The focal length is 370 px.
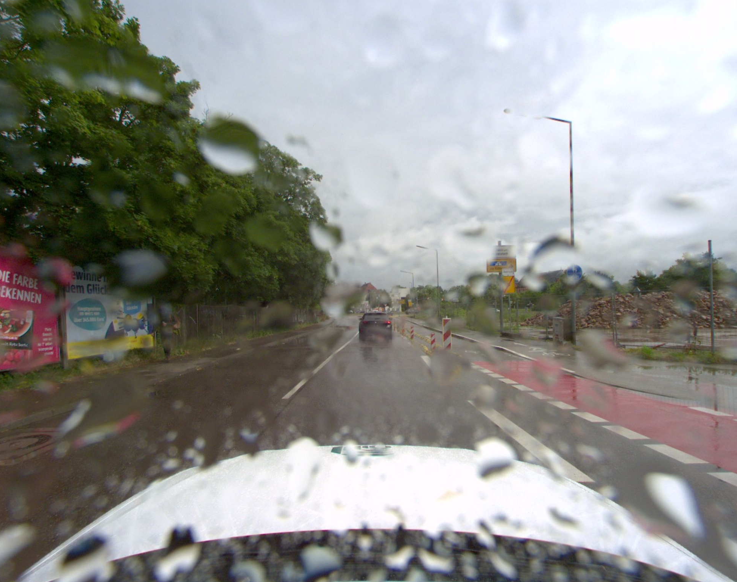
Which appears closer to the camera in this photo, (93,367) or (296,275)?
(93,367)

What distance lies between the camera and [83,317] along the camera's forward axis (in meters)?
9.88

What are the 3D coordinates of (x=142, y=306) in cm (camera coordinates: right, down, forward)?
(-779, 53, 1232)

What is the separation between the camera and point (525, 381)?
8.02 metres

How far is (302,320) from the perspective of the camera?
39610 mm

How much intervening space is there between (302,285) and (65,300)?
69.1 feet

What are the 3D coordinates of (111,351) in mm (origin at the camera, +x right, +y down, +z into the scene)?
(-7775, 1803, 10727)

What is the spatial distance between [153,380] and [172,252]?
128 inches

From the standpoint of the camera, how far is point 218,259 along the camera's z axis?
16028 mm

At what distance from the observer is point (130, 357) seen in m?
11.3

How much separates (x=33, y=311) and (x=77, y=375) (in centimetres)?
181

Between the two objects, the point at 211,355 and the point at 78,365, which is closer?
the point at 78,365

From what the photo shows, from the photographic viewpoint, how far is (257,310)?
24.9 meters

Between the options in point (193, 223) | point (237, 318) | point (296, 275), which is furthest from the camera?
point (296, 275)

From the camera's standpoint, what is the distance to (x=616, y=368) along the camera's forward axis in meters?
9.38

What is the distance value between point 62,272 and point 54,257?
146 centimetres

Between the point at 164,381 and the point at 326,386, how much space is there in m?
4.44

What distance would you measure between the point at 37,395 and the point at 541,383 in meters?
10.6

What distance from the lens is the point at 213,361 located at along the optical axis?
39.0 ft

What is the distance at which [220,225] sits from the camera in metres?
13.1

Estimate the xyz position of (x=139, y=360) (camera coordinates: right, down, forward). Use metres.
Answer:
(-7.36, 2.19, 11.43)

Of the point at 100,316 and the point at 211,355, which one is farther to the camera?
the point at 211,355

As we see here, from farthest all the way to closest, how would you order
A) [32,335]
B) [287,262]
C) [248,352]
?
[287,262] → [248,352] → [32,335]
